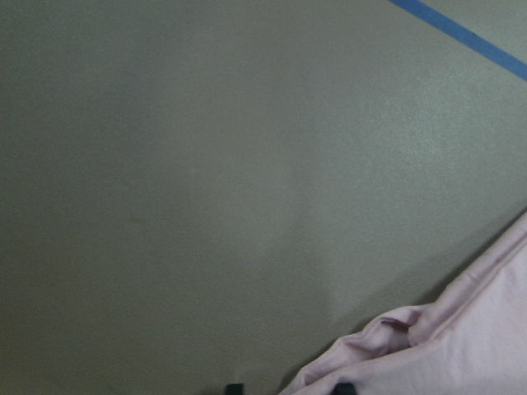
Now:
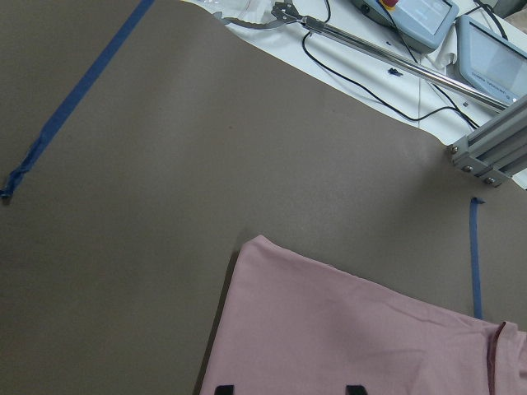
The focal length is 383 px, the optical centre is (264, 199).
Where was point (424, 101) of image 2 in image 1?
out of view
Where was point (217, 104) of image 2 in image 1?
out of view
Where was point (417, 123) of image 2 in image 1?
out of view
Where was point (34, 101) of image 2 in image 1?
out of view
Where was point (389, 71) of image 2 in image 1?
out of view
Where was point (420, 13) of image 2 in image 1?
out of view
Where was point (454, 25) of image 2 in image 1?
out of view
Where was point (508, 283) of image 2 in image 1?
out of view
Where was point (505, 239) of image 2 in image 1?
out of view
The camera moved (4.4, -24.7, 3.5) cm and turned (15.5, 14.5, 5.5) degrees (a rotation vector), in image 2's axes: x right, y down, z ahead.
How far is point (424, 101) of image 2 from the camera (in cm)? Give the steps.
Same point in image 1: out of view, so can't triangulate
Estimated depth ≈ 67.5 cm
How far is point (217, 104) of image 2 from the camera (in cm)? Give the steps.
Same point in image 1: out of view, so can't triangulate
Estimated depth ≈ 35.3 cm
